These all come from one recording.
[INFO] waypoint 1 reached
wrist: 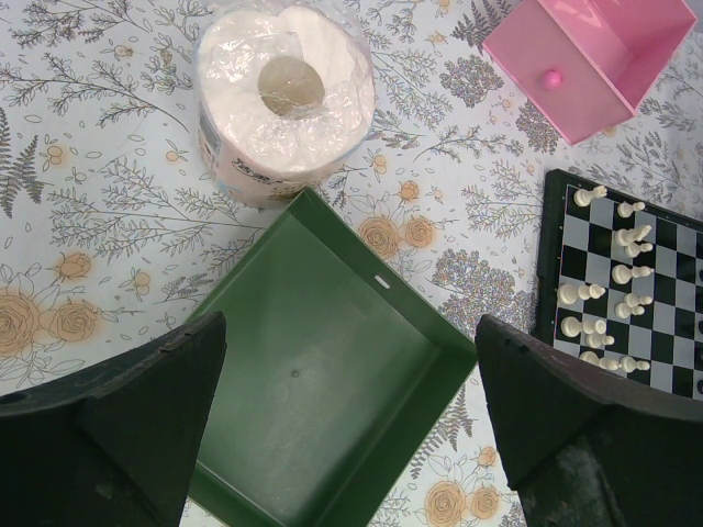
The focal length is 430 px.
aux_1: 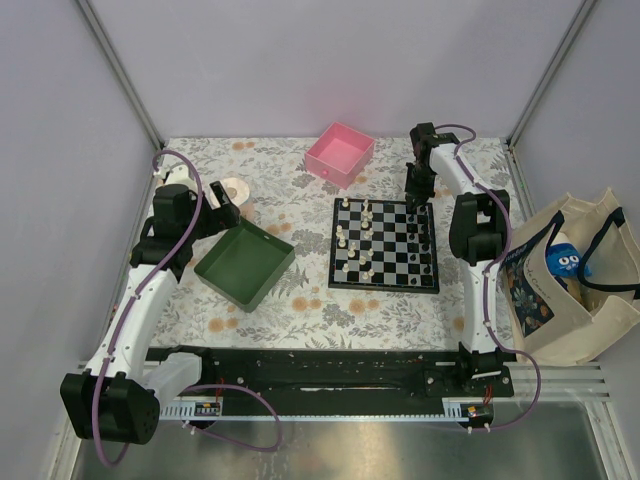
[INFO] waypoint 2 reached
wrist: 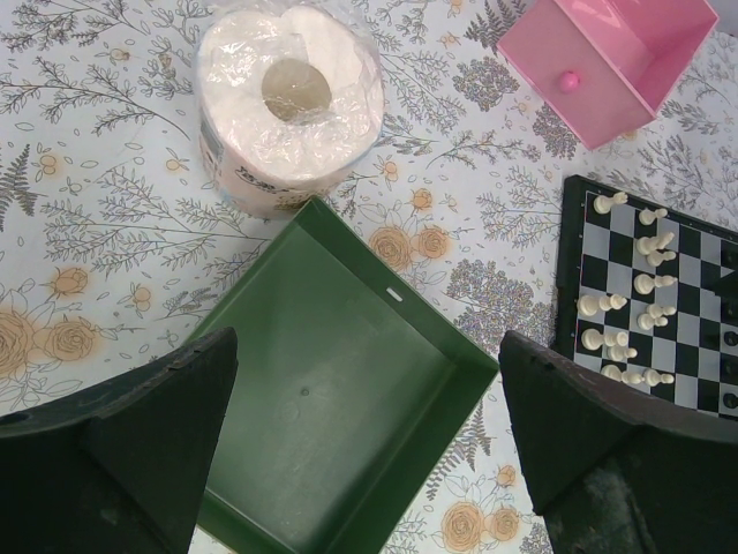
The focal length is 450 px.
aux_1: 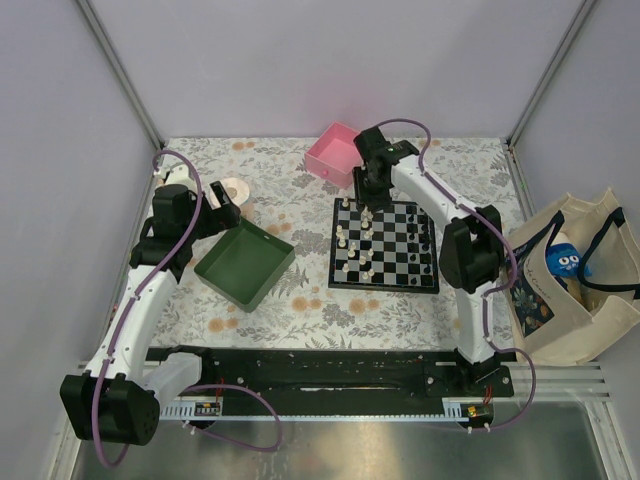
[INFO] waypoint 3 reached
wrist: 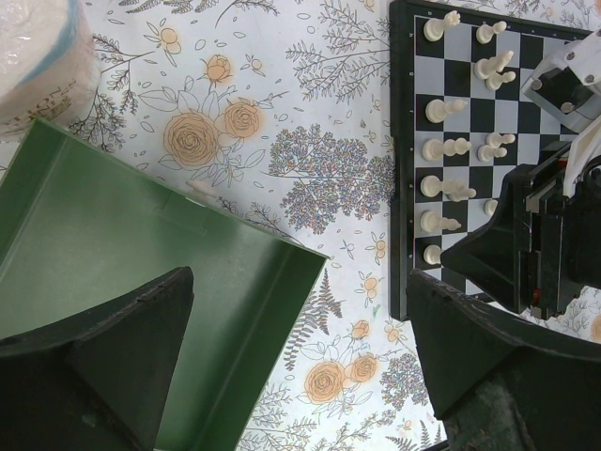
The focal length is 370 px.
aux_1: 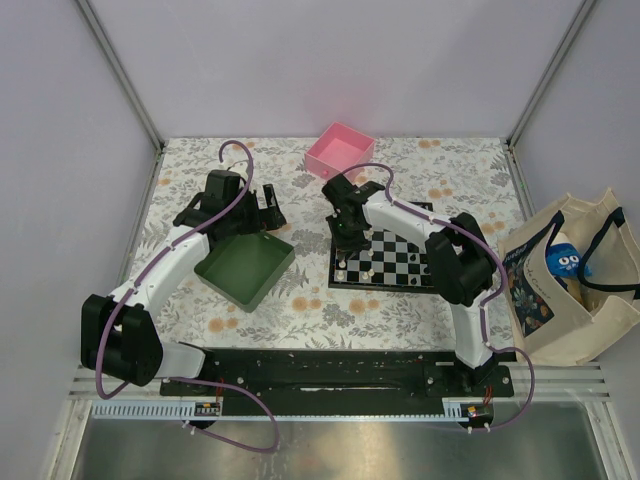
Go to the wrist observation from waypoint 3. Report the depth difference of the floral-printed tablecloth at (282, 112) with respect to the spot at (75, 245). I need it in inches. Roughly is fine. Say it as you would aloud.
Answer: Two inches.
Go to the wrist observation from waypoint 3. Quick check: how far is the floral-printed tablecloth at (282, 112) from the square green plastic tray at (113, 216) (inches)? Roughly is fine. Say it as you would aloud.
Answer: Six inches.
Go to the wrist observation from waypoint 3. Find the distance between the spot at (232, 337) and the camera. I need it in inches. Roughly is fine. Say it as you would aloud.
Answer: Twelve inches.
